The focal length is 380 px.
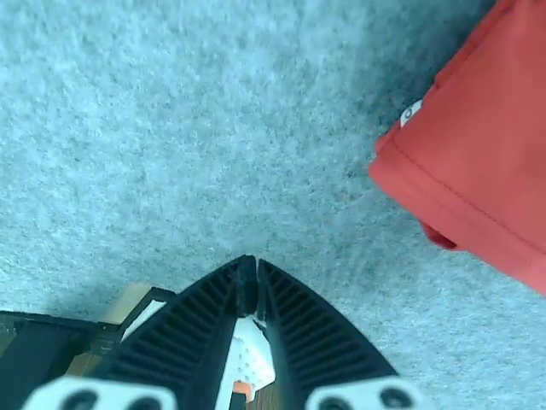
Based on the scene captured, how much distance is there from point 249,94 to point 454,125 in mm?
79

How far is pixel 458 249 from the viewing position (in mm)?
162

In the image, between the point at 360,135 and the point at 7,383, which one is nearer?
the point at 360,135

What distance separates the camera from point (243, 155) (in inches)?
6.96

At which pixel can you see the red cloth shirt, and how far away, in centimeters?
(485, 154), 13.5 centimeters

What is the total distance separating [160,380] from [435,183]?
112 millimetres

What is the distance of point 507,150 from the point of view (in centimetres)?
13.4

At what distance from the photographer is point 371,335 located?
0.805 feet

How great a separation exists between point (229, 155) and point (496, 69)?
110 millimetres

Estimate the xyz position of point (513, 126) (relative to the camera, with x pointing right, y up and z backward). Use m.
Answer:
(0.078, 0.027, -0.130)

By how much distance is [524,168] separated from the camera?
0.136 m

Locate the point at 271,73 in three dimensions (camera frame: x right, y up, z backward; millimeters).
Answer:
(-4, 53, -153)

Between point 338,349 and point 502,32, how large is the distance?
111mm

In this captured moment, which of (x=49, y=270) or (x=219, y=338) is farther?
(x=49, y=270)

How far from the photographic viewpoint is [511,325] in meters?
0.226

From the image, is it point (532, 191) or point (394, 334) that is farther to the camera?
point (394, 334)

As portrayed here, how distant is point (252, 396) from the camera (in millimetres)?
277

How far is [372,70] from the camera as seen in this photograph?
14.8 centimetres
